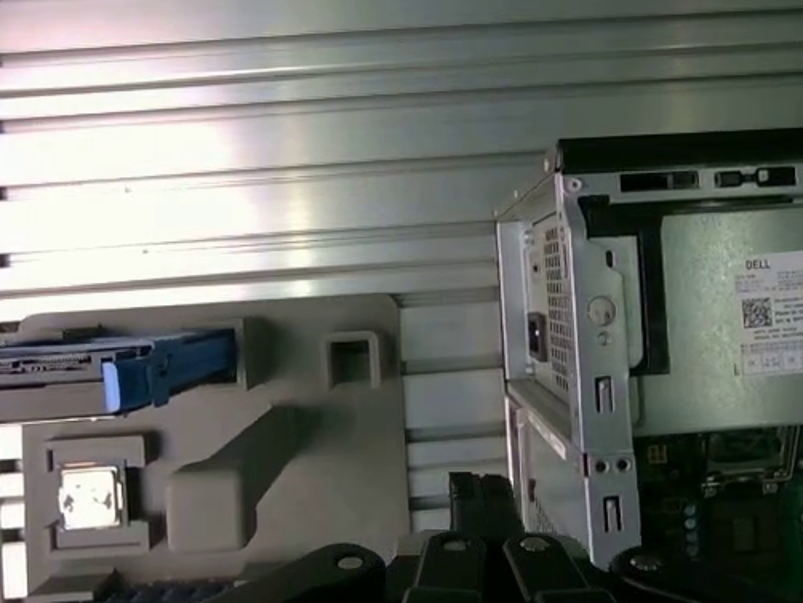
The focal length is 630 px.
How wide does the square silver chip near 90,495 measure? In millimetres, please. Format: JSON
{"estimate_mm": 35}
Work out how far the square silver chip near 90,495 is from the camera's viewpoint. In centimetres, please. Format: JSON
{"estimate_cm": 34.4}
